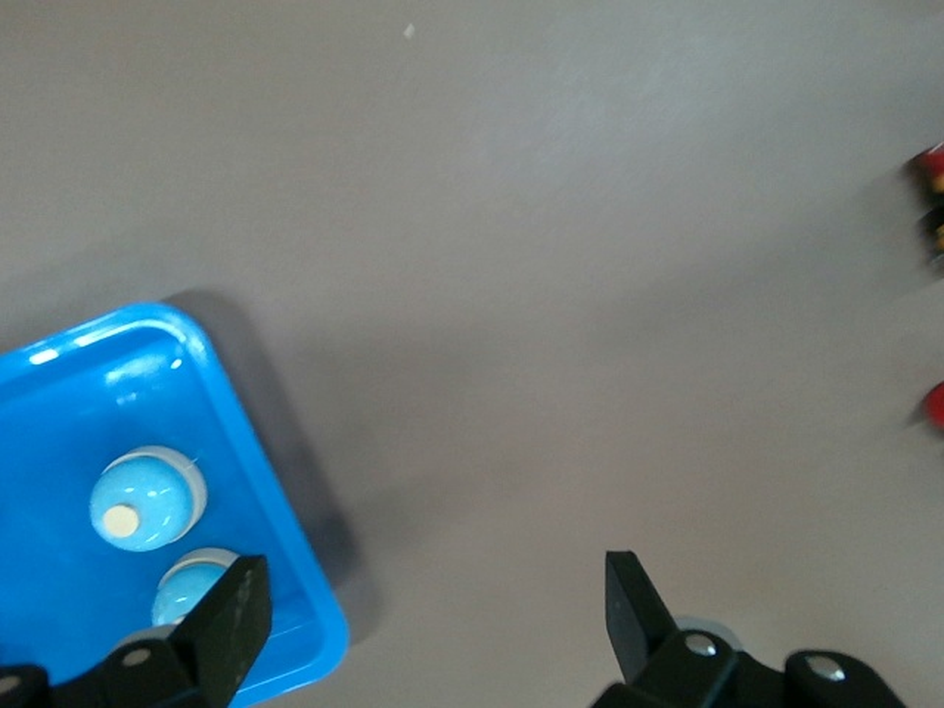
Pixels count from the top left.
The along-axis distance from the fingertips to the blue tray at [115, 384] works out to 20.1 centimetres.
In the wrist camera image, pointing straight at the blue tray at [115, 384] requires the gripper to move up.
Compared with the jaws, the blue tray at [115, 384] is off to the left.
